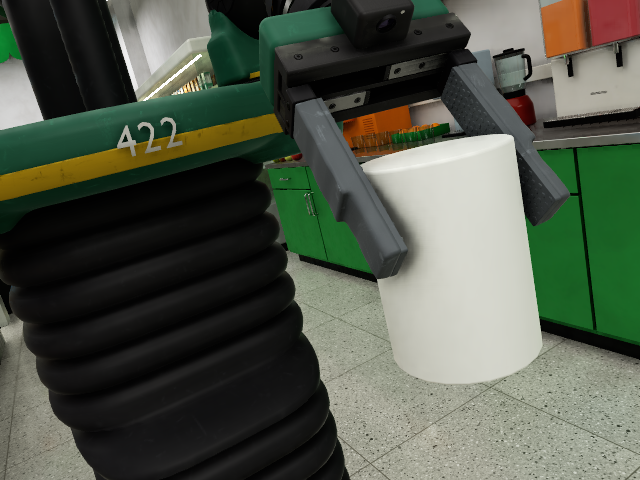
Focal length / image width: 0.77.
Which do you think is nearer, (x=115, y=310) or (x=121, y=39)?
(x=115, y=310)

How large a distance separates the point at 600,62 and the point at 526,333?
83.20 inches

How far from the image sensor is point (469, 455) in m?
1.66

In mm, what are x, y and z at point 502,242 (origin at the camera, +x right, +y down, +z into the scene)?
(83, 1, 228)

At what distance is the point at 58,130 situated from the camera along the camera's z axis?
16.41 inches

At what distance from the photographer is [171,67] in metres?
4.92

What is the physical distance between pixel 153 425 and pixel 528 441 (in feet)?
4.89

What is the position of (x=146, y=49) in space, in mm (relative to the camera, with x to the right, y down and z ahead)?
(-3120, -3426, 8993)

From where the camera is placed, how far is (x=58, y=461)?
7.284 ft

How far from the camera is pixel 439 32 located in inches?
10.96

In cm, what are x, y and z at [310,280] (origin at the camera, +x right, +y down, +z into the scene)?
(-7.4, 31.4, 387.1)

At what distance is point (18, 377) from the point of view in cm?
333.1

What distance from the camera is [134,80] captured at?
9244 mm

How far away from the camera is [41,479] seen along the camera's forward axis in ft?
6.94

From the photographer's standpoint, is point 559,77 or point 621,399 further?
point 559,77

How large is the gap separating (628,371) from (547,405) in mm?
366

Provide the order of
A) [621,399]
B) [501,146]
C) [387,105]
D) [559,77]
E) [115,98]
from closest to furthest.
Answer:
[501,146], [387,105], [115,98], [621,399], [559,77]

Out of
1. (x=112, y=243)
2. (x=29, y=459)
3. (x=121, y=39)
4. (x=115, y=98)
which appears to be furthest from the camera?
(x=121, y=39)

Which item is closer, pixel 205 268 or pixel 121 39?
pixel 205 268

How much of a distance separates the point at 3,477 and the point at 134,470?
2219mm

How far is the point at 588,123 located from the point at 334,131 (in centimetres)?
204.7

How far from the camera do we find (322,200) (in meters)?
3.60

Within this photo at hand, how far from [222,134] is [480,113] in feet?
0.94
